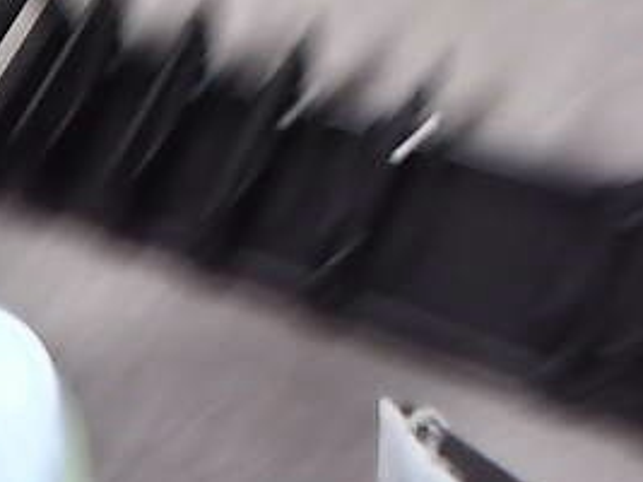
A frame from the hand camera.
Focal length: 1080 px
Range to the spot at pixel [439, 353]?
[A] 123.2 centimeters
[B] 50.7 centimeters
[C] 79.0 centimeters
B
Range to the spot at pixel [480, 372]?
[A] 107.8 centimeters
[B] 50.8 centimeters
B
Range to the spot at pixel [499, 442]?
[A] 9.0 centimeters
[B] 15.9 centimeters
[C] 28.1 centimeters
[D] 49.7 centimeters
D
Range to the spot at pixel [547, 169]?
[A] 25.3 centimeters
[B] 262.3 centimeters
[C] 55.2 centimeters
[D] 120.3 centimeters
C
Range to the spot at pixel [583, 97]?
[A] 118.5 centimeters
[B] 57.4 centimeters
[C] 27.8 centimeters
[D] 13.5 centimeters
B
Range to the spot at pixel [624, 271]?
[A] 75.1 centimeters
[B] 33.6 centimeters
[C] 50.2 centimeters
C
